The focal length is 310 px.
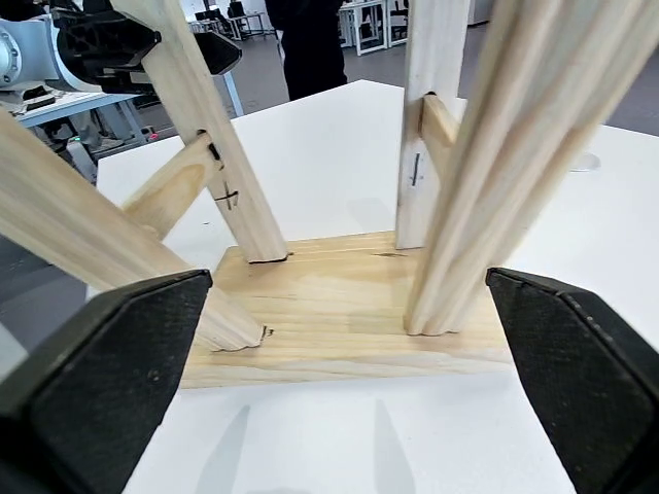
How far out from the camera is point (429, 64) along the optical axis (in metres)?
0.193

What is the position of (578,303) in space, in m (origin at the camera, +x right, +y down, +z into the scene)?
(0.050, 0.009, 0.066)

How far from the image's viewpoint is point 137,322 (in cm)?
6.8

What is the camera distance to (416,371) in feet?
0.695

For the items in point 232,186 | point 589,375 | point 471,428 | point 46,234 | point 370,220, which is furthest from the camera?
point 370,220

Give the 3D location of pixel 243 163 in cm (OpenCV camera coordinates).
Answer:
(-7.7, -7.7, 24.5)

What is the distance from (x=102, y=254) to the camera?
0.127 m

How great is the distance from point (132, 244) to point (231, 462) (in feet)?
0.463

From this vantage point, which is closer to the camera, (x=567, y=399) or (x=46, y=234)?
(x=567, y=399)

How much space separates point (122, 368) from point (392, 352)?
0.177m

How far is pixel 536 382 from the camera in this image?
7.6 centimetres

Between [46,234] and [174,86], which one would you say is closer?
[46,234]

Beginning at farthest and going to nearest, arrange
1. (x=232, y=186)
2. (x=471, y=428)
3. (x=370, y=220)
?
(x=370, y=220) → (x=232, y=186) → (x=471, y=428)

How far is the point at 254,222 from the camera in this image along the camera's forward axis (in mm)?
277

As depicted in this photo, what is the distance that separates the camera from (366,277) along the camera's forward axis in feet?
0.882

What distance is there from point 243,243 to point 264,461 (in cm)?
18.0

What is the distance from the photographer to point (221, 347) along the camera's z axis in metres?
0.227

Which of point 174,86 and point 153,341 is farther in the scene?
point 174,86

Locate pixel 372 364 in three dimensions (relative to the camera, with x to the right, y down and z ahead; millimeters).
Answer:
(21, 71, 216)

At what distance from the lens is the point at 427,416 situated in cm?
19.2

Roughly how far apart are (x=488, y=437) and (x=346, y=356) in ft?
0.314

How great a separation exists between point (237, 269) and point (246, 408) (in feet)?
0.470

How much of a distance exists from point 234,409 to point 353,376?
3.28 inches
